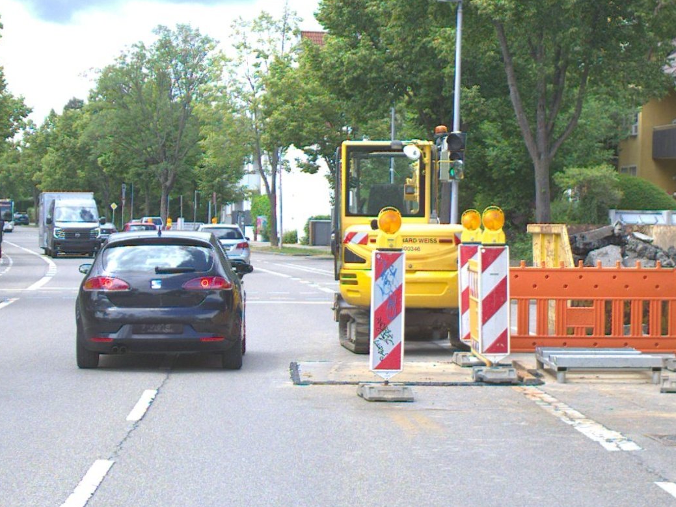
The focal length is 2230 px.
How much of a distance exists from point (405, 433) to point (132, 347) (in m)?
6.31

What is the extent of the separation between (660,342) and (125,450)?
32.9ft

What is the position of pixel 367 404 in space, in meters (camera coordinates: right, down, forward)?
(0.25, 1.28, 19.05)

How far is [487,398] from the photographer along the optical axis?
1988 cm

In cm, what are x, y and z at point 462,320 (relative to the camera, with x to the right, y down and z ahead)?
(150, 80, 2680)

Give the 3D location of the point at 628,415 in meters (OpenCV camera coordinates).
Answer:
(2.35, 1.30, 18.21)

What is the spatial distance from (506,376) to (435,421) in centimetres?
371

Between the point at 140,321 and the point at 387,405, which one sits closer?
the point at 387,405

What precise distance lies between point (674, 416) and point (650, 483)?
4.77 m

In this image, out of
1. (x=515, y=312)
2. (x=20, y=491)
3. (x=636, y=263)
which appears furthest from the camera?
(x=636, y=263)

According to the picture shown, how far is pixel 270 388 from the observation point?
20752mm

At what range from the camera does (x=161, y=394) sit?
19.9 meters

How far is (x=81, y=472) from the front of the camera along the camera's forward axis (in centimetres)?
1367

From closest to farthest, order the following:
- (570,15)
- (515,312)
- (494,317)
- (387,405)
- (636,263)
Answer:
(387,405), (515,312), (494,317), (636,263), (570,15)

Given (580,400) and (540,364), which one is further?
(540,364)

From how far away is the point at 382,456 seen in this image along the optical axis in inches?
587

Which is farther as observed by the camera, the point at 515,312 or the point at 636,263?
the point at 636,263

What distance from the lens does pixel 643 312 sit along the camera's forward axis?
23.8m

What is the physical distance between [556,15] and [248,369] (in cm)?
2610

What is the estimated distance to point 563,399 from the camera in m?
19.8

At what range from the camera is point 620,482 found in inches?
529

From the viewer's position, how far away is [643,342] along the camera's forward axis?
23773 millimetres

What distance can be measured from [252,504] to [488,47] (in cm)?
4125
